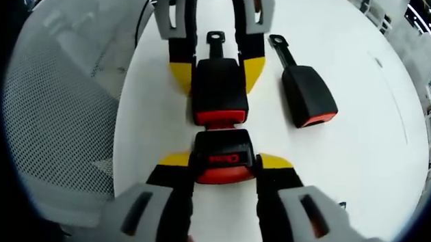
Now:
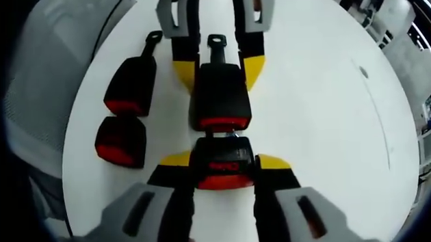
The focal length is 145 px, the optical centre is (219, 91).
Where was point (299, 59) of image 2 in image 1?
[338, 57]
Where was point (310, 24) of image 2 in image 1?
[331, 21]
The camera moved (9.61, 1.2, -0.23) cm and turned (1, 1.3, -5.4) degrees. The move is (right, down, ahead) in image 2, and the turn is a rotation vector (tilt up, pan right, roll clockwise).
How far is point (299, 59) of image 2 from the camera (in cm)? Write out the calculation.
Match in image 1: (338, 57)
Lens distortion: too large to triangulate
Depth by eye ~ 21.4 cm
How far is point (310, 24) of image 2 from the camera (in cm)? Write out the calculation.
Match in image 1: (331, 21)
Lens distortion: too large to triangulate
Depth by eye ~ 30.4 cm
